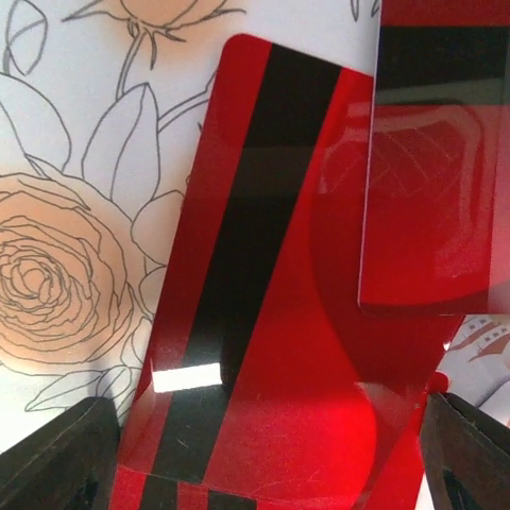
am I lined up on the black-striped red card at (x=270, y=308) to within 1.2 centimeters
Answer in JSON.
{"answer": false}

